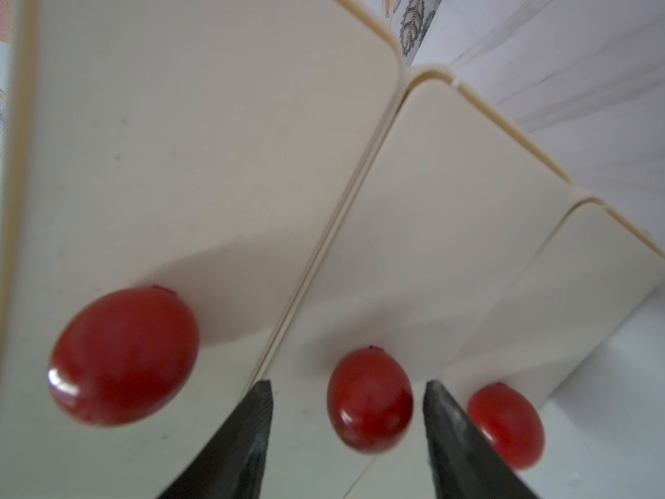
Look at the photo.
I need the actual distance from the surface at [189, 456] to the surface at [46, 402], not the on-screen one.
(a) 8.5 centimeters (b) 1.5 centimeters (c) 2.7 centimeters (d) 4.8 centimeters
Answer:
(d) 4.8 centimeters
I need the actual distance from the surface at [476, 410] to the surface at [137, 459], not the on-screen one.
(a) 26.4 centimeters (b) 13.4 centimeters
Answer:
(b) 13.4 centimeters
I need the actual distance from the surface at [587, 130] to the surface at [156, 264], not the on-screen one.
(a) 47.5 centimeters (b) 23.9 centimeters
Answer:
(b) 23.9 centimeters
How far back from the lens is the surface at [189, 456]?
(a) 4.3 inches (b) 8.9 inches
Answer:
(a) 4.3 inches
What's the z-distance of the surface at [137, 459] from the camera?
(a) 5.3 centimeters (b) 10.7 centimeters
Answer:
(b) 10.7 centimeters
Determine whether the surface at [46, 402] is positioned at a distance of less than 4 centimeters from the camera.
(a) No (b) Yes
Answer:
(a) No
